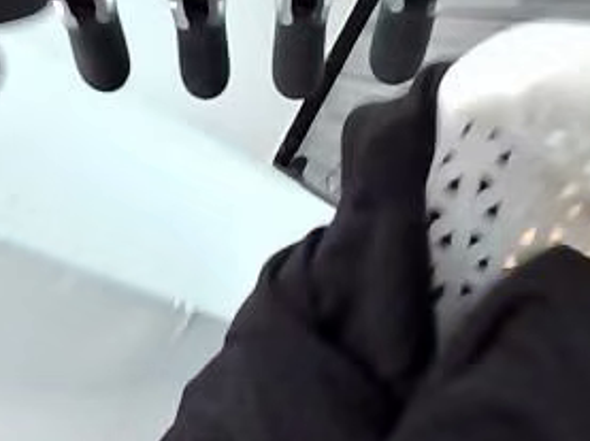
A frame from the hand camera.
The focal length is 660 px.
1. Depth to the spot at pixel (x=441, y=327), please. Measure in m.
0.179 meters.
2. which one closer to camera, the spot at pixel (x=433, y=401) or the spot at pixel (x=1, y=26)?
The spot at pixel (x=1, y=26).
3. Would the spot at pixel (x=565, y=333) be more than 0.2 meters from the camera in this shot?
Nope.
4. The spot at pixel (x=435, y=286) is how far from the camera? Measure in m.
0.184 meters.
